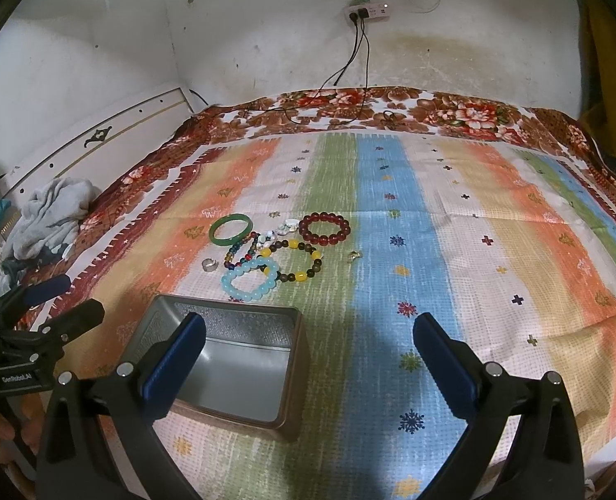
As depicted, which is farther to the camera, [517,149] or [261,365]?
[517,149]

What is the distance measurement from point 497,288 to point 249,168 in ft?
1.820

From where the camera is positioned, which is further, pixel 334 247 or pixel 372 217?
pixel 372 217

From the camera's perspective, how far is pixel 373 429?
0.161m

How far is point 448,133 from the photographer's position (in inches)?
26.01

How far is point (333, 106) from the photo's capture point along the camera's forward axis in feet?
2.901

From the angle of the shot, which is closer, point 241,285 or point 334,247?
point 241,285

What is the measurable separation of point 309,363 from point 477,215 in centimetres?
34.7

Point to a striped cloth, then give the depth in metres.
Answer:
(394,268), 0.296 metres

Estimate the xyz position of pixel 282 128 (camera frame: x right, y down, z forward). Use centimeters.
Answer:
(-8.9, -41.7, 79.7)

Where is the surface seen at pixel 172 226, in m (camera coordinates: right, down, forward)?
(-0.258, -0.045, 0.433)

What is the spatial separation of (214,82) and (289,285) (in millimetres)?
1264

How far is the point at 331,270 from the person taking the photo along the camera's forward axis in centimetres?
30.8

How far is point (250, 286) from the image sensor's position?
305mm

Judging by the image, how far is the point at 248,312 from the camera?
20.1 centimetres

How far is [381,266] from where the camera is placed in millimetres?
301

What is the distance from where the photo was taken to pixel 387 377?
0.196 metres

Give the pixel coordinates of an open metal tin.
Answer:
(284, 375)

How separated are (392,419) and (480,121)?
98.5cm
